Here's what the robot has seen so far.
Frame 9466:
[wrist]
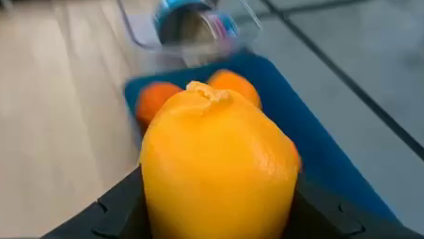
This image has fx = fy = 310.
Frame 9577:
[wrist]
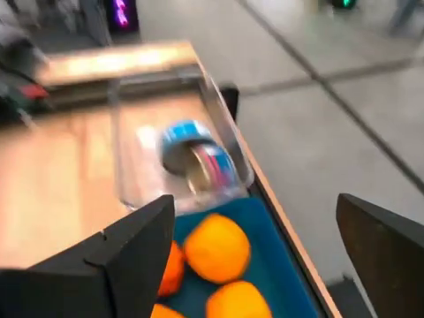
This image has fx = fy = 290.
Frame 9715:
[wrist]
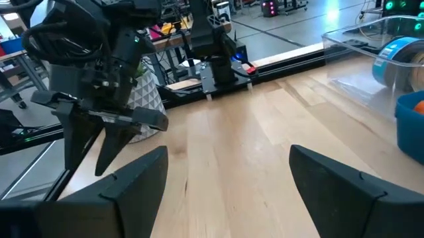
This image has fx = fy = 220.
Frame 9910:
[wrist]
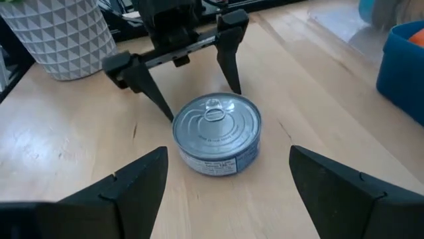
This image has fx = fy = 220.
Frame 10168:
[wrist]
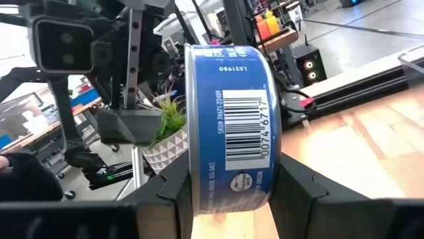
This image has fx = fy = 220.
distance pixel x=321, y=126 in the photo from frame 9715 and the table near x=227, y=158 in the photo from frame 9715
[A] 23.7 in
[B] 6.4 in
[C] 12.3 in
[B] 6.4 in
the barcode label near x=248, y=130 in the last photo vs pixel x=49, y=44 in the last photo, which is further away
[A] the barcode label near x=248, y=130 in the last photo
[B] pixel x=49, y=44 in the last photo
[B] pixel x=49, y=44 in the last photo
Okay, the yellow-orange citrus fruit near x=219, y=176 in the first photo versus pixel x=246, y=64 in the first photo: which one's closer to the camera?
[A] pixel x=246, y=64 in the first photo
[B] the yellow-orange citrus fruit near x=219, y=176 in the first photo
[B] the yellow-orange citrus fruit near x=219, y=176 in the first photo
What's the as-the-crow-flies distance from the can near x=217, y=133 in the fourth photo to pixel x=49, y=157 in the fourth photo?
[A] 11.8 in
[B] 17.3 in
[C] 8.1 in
[C] 8.1 in
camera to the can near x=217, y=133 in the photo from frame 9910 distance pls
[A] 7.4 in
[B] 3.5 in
[A] 7.4 in
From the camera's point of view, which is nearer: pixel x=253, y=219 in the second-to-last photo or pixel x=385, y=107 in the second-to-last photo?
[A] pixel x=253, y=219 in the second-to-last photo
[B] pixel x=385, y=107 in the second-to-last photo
[A] pixel x=253, y=219 in the second-to-last photo
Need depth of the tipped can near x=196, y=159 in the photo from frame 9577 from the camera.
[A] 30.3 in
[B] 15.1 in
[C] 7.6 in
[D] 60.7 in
[B] 15.1 in
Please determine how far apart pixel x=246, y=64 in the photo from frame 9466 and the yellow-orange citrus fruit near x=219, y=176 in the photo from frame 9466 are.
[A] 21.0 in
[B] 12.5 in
[B] 12.5 in
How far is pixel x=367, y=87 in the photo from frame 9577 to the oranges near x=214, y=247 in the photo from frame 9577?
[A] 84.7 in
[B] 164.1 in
[A] 84.7 in
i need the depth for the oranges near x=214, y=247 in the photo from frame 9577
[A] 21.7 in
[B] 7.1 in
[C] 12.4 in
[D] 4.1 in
[C] 12.4 in
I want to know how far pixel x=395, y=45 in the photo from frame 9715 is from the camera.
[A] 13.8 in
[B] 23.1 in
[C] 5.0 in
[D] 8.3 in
[A] 13.8 in
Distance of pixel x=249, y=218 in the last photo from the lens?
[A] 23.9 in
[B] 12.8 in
[B] 12.8 in
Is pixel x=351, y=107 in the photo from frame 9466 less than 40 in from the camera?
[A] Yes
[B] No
[B] No
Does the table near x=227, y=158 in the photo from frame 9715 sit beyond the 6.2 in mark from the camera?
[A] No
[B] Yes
[B] Yes
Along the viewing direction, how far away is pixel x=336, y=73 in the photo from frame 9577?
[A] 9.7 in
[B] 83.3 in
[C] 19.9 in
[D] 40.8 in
[B] 83.3 in
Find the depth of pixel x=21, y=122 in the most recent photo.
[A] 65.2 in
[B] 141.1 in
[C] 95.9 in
[B] 141.1 in
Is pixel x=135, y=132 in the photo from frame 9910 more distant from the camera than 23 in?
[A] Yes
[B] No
[B] No
